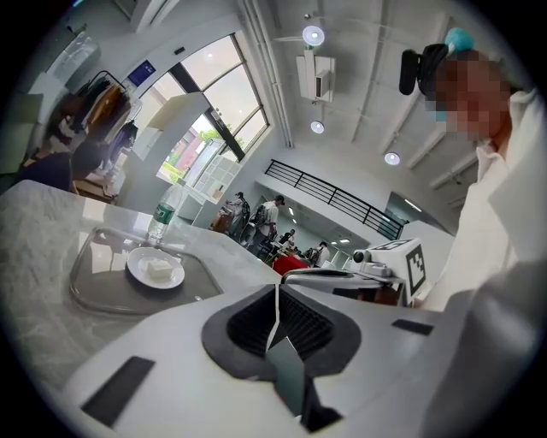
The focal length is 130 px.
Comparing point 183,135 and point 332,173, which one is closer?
point 183,135

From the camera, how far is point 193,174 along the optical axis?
3.414 meters

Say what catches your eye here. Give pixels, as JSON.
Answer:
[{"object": "plate", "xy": [141, 276]}]

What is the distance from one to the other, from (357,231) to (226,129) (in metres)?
5.517

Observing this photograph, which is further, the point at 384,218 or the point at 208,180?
the point at 384,218

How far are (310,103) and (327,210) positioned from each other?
440.0 cm

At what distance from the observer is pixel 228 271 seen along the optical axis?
1.671 feet

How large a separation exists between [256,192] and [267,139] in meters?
2.319

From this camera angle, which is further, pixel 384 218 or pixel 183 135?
pixel 384 218

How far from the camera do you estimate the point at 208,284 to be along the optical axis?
0.350 metres

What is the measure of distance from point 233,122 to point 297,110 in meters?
3.158

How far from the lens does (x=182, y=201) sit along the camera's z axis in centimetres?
262.4

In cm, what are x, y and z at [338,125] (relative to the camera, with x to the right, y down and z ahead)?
(264.5, -395.3, 442.1)

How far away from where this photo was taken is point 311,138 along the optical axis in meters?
5.542

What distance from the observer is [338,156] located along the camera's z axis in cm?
503.4

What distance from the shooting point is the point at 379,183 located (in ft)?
14.391

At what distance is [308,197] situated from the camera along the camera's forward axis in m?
4.799

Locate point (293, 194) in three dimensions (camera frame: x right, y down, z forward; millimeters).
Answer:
(705, -935, 4934)
